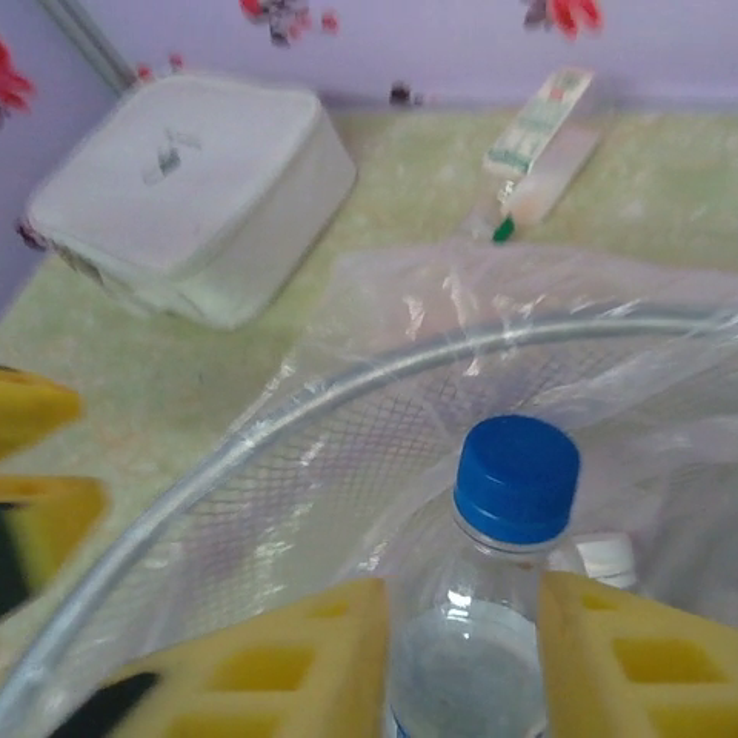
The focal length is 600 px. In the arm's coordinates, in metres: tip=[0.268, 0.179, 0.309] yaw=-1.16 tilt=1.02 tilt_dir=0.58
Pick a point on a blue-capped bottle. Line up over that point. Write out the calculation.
Blue-capped bottle: pixel (466, 680)
Where the gripper would land: (602, 704)
Offset right in the picture: about -0.023 m
Offset up in the picture: about -0.003 m
Picture right, in the arm's axes = (cos(yaw), sin(yaw)) = (cos(-1.16), sin(-1.16)) = (0.399, -0.917)
Picture up, in the arm's axes = (-sin(yaw), cos(yaw)) = (0.917, 0.399)
Move = offset right * picture right + offset up * picture up = -0.023 * (0.399, -0.917) + (-0.003) * (0.917, 0.399) = (-0.012, 0.020) m
New position = tip + move = (0.268, 0.179) + (-0.012, 0.020) = (0.256, 0.199) m
Length of the move = sqrt((-0.012)^2 + 0.020^2) = 0.023 m
Already lined up (within 0.02 m)? 0.023 >= 0.02, so no
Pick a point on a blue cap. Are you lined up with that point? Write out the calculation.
Blue cap: pixel (520, 462)
Where the gripper would land: (602, 704)
Offset right in the picture: about 0.006 m, after correcting for the viewing angle (in raw pixels, the point is left of the landing spot)
Offset up in the picture: about 0.037 m
Picture right, in the arm's axes = (cos(yaw), sin(yaw)) = (cos(-1.16), sin(-1.16)) = (0.399, -0.917)
Picture up, in the arm's axes = (-sin(yaw), cos(yaw)) = (0.917, 0.399)
Move = offset right * picture right + offset up * picture up = 0.006 * (0.399, -0.917) + 0.037 * (0.917, 0.399) = (0.036, 0.009) m
New position = tip + move = (0.268, 0.179) + (0.036, 0.009) = (0.304, 0.188) m
Length of the move = sqrt(0.036^2 + 0.009^2) = 0.037 m
Lined up (within 0.02 m)? 0.037 >= 0.02, so no
